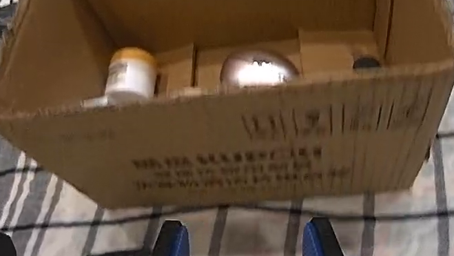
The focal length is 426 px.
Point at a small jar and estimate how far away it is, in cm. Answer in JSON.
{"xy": [132, 71], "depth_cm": 32.1}
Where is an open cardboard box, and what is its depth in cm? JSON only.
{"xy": [236, 151], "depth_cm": 21.5}
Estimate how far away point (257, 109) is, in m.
0.181
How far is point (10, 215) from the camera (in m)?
0.338
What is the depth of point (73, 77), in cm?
29.1
